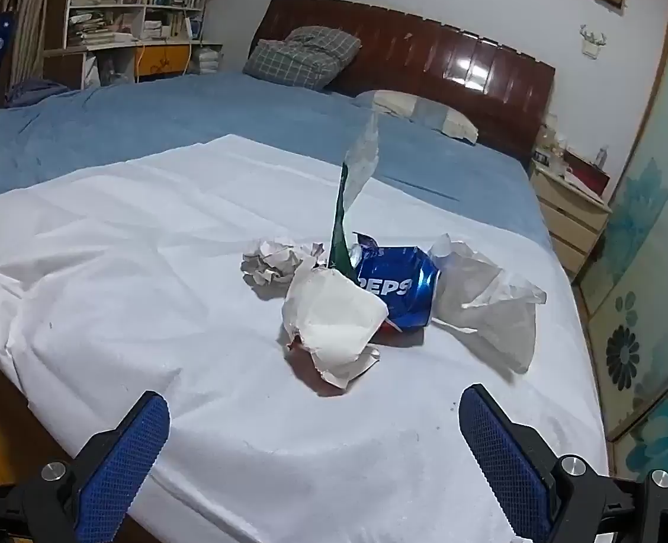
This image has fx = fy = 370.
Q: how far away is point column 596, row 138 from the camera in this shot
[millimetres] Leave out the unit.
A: 1651
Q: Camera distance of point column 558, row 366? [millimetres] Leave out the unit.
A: 369
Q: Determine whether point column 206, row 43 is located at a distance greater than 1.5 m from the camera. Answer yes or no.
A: yes
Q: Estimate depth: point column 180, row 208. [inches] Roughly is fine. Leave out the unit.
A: 18
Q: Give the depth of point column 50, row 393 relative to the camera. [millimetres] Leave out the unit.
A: 178
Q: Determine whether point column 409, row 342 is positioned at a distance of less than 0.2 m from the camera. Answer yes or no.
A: no
